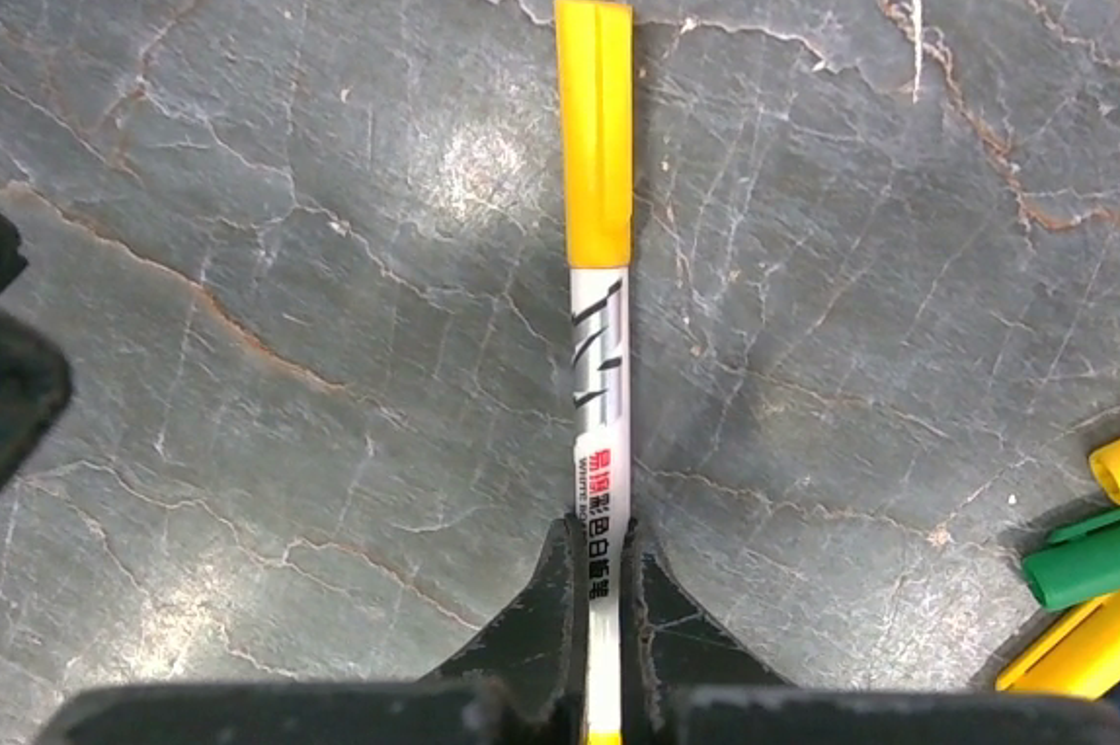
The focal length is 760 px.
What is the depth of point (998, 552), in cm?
14.8
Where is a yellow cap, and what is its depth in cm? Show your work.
Location: (594, 28)
Endpoints: (562, 133), (631, 133)
Size in pixels = 631 - 562 = 69 px
True size: about 1.1 cm
Distance from the camera = focal length * true size / size in pixels = 760 * 1.1 / 69 = 12.1 cm
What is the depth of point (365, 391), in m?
0.146
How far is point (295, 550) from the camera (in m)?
0.158
